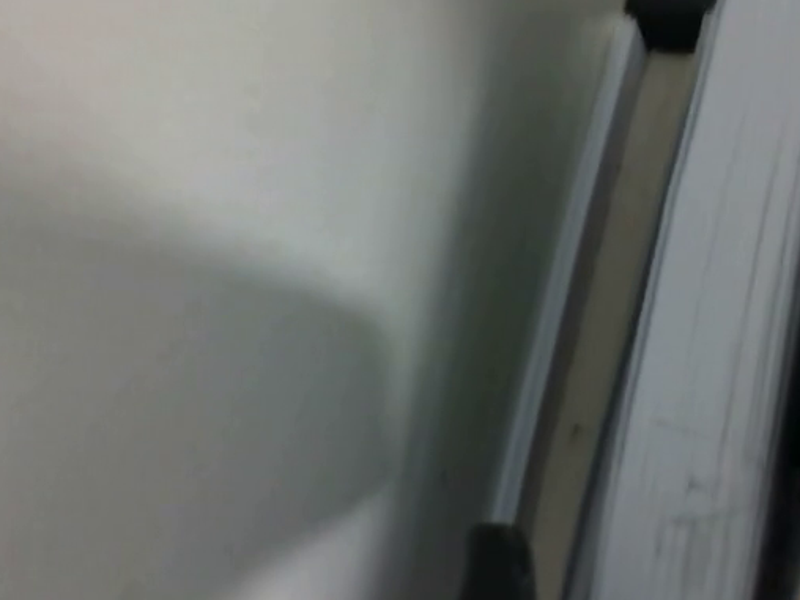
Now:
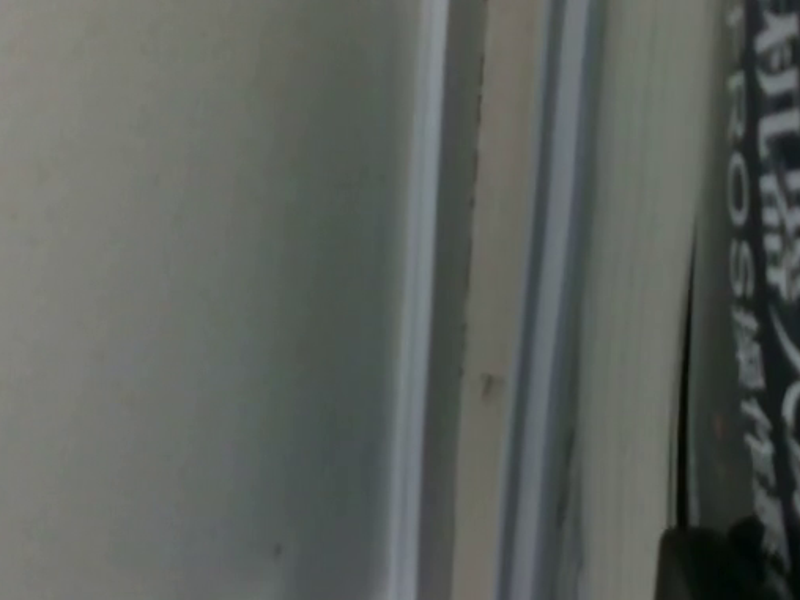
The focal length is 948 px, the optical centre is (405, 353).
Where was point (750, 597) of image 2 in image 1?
on the gripper
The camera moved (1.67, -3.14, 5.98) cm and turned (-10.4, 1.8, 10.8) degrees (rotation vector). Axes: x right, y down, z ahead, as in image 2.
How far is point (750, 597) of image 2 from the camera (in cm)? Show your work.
Match in image 1: it moves with the camera, so can't triangulate
Estimated depth ≈ 9.0 cm
